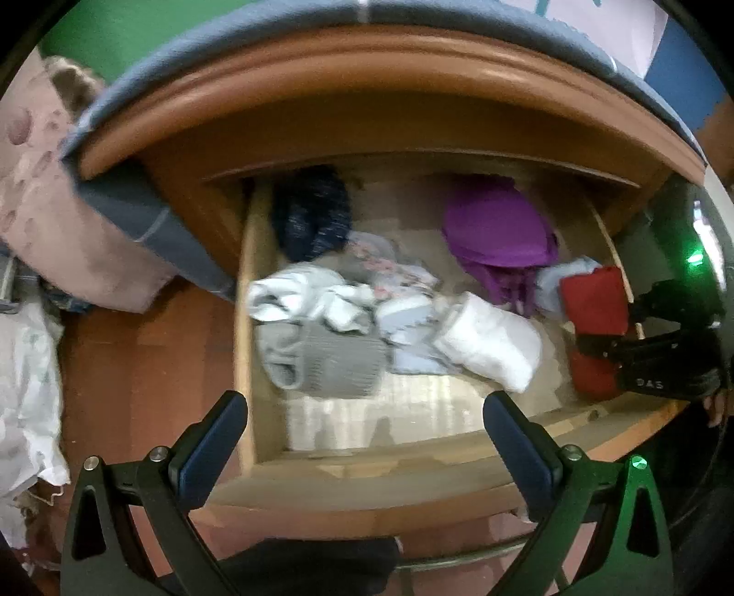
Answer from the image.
How much distance separates the camera from the drawer at x=367, y=486?

about 135 millimetres

Please tell me the depth of the red underwear at x=594, y=298 as seen from the camera.

about 174 millimetres

Which is more close to camera, the spot at pixel x=437, y=222 or the spot at pixel x=328, y=355?

the spot at pixel x=328, y=355

How far does the spot at pixel x=265, y=490 lie from the point of view of this shot?

about 128 millimetres

What is the distance between the camera and the spot at pixel x=340, y=225?

about 256 millimetres

